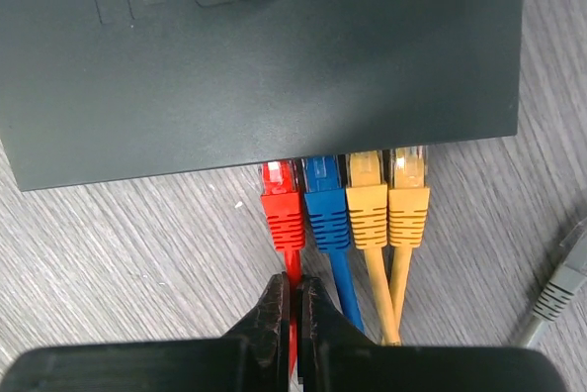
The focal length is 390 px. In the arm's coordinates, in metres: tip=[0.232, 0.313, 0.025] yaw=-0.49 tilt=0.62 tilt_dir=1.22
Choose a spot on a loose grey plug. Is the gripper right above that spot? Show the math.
Loose grey plug: pixel (572, 267)
Going straight down, the gripper lands at: (301, 277)
Error right in the picture ≈ 0.094 m
Error up in the picture ≈ 0.014 m
Picture right, in the arm's axes = (cos(yaw), sin(yaw)) = (cos(-0.49), sin(-0.49)) = (0.882, -0.471)
Picture up, in the arm's axes = (-sin(yaw), cos(yaw)) = (0.471, 0.882)
Move = error right * picture right + error up * picture up = 0.094 * (0.882, -0.471) + 0.014 * (0.471, 0.882) = (0.090, -0.032) m
Goal = tip + move = (0.232, 0.313) + (0.090, -0.032) = (0.322, 0.281) m
Distance to move = sqrt(0.090^2 + (-0.032)^2) = 0.096 m
Lined up (within 0.02 m)? 0.096 >= 0.02, so no
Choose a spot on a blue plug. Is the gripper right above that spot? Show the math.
Blue plug: pixel (326, 203)
Going straight down, the gripper lands at: (301, 277)
Error right in the picture ≈ 0.010 m
Error up in the picture ≈ 0.034 m
Picture right, in the arm's axes = (cos(yaw), sin(yaw)) = (cos(-0.49), sin(-0.49)) = (0.882, -0.471)
Picture up, in the arm's axes = (-sin(yaw), cos(yaw)) = (0.471, 0.882)
Move = error right * picture right + error up * picture up = 0.010 * (0.882, -0.471) + 0.034 * (0.471, 0.882) = (0.025, 0.025) m
Goal = tip + move = (0.232, 0.313) + (0.025, 0.025) = (0.257, 0.338) m
Distance to move = sqrt(0.025^2 + 0.025^2) = 0.035 m
Lined up (within 0.02 m)? 0.035 >= 0.02, so no
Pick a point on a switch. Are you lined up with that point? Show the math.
Switch: pixel (256, 79)
Going straight down, the gripper lands at: (301, 277)
Error right in the picture ≈ -0.009 m
Error up in the picture ≈ 0.071 m
Picture right, in the arm's axes = (cos(yaw), sin(yaw)) = (cos(-0.49), sin(-0.49)) = (0.882, -0.471)
Picture up, in the arm's axes = (-sin(yaw), cos(yaw)) = (0.471, 0.882)
Move = error right * picture right + error up * picture up = -0.009 * (0.882, -0.471) + 0.071 * (0.471, 0.882) = (0.026, 0.067) m
Goal = tip + move = (0.232, 0.313) + (0.026, 0.067) = (0.258, 0.380) m
Distance to move = sqrt(0.026^2 + 0.067^2) = 0.072 m
Lined up (within 0.02 m)? 0.072 >= 0.02, so no
